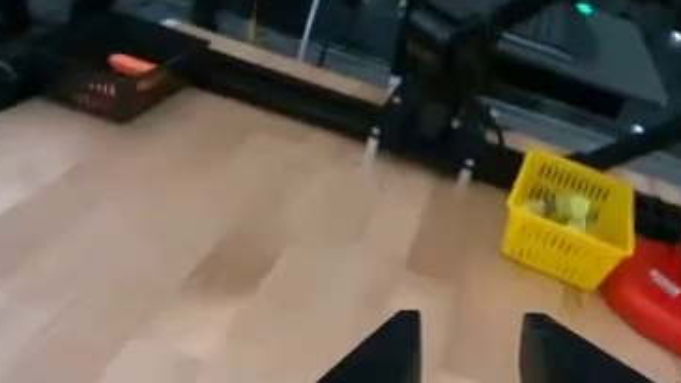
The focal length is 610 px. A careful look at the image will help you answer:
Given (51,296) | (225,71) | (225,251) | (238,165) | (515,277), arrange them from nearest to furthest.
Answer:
(51,296) < (225,251) < (515,277) < (238,165) < (225,71)

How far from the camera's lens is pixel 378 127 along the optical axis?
2.198 feet

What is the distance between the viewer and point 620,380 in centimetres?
7.2

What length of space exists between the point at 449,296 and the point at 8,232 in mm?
323

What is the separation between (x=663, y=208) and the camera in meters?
0.673

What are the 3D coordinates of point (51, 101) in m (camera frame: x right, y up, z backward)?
(-0.271, 0.084, -0.614)

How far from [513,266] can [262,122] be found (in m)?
0.313

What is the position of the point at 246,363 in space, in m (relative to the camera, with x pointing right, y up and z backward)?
(-0.058, -0.108, -0.382)

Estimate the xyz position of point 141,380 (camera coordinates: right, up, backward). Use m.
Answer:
(-0.113, -0.109, -0.356)

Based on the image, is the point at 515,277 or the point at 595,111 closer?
the point at 515,277

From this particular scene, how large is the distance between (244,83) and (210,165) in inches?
6.78

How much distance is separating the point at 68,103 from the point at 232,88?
0.569 feet

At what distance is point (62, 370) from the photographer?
0.352 m

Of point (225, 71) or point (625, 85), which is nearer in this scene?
point (225, 71)

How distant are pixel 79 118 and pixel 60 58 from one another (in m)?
0.054

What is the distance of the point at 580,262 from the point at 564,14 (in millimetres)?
852

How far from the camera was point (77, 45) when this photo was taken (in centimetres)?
64.6

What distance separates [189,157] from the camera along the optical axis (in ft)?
1.908

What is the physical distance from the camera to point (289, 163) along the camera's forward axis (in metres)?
0.612

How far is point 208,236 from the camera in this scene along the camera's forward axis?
486 millimetres

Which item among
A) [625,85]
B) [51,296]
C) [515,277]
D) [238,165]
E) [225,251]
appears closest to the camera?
[51,296]

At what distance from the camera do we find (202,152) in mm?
597
